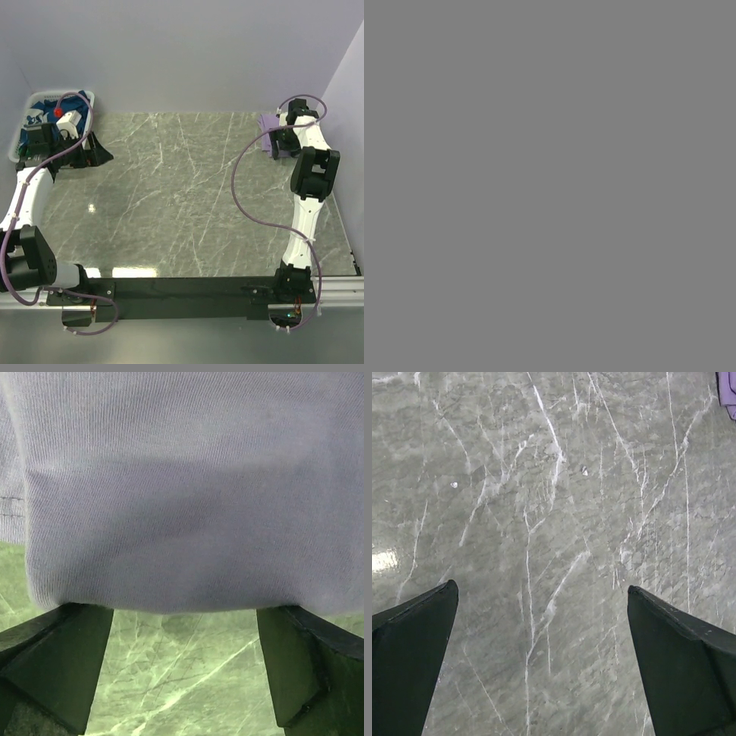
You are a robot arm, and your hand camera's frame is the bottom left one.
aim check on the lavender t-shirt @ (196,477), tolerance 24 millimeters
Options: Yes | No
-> No
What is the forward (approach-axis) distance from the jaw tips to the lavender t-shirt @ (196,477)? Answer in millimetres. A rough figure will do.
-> 7 millimeters
